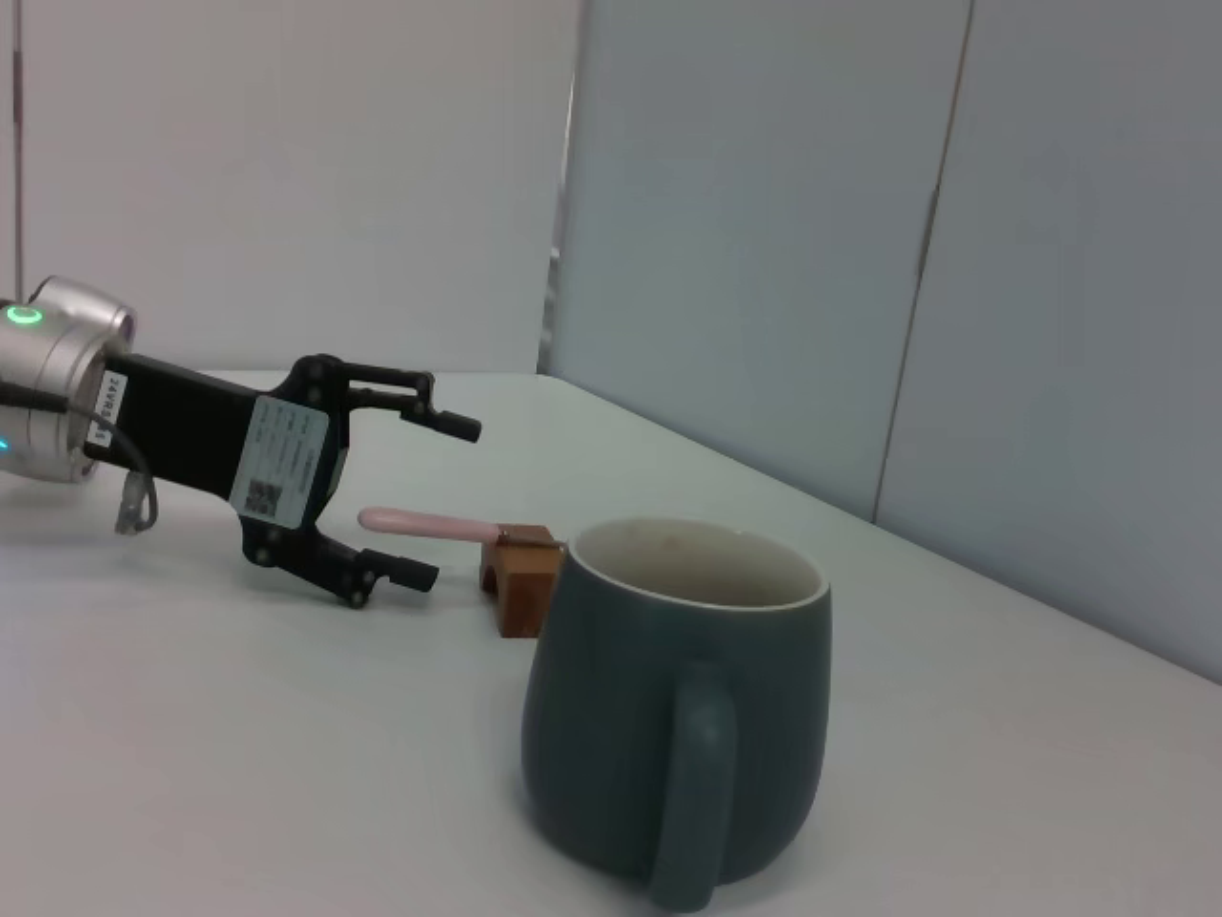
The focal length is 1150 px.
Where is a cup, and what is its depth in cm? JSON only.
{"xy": [676, 715], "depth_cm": 29.9}
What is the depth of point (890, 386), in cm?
72.4
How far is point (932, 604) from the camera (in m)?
0.605
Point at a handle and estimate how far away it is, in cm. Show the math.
Pixel: (701, 744)
Endpoints: (667, 785), (731, 793)
Size in pixels = √((731 - 667)² + (793 - 785)²) = 64 px
True size ≈ 1.6 cm
Distance from the camera = focal length × true size / size in pixels = 1150 × 1.6 / 64 = 28.8 cm
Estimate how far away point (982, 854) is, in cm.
37.9
